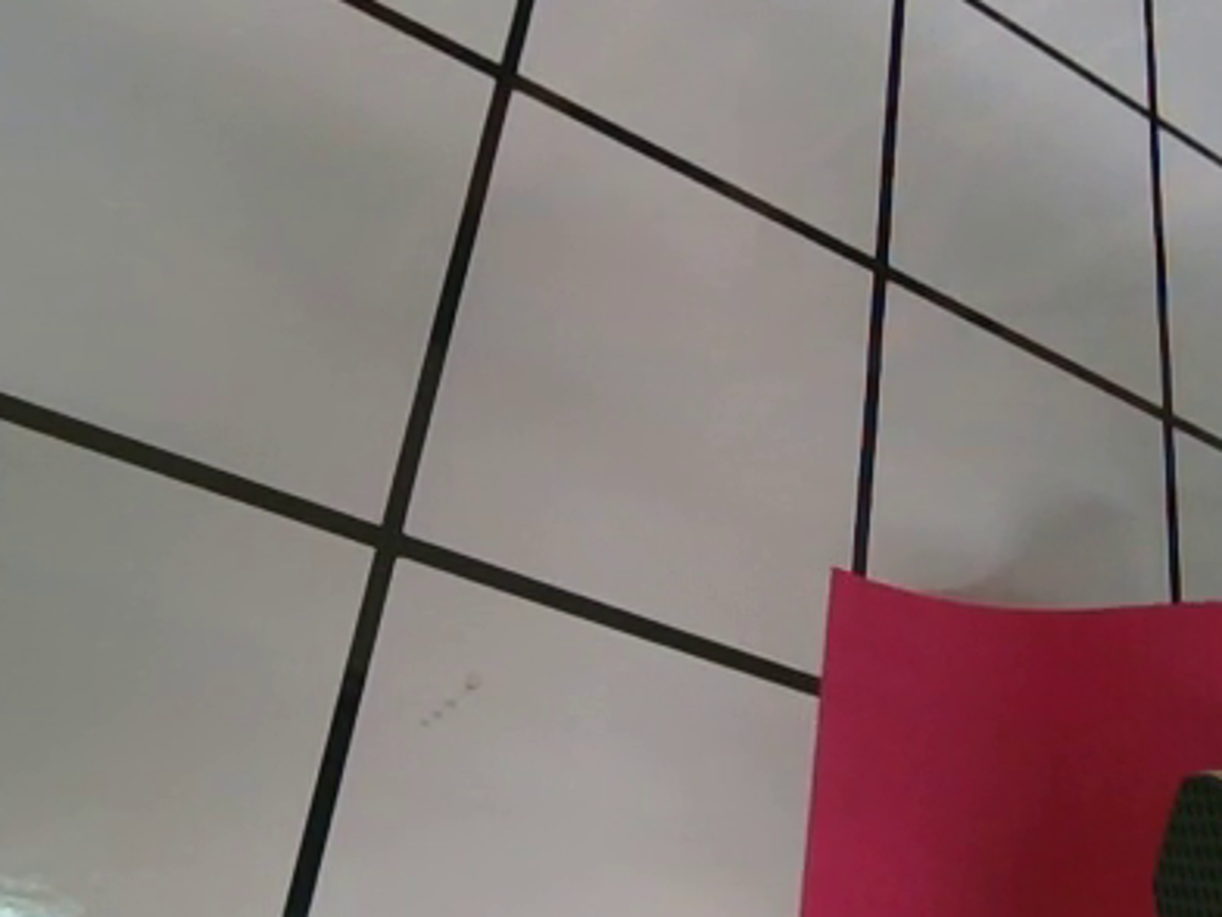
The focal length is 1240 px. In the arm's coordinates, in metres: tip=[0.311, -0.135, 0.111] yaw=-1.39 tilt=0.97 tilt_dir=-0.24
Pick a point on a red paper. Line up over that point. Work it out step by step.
Red paper: pixel (1008, 753)
Where the gripper would land: (199, 853)
Offset right in the image ≈ 0.164 m
Offset up in the image ≈ 0.021 m
Image right, in the arm's axes = (cos(yaw), sin(yaw)) = (cos(-1.39), sin(-1.39)) = (0.180, -0.984)
Image up, in the arm's axes = (-sin(yaw), cos(yaw)) = (0.984, 0.180)
Move = offset right * image right + offset up * image up = 0.164 * (0.180, -0.984) + 0.021 * (0.984, 0.180) = (0.050, -0.158) m
New position = tip + move = (0.311, -0.135) + (0.050, -0.158) = (0.361, -0.293) m
Length of the move = sqrt(0.050^2 + (-0.158)^2) = 0.166 m
Already lined up (within 0.02 m)? 0.166 >= 0.02, so no
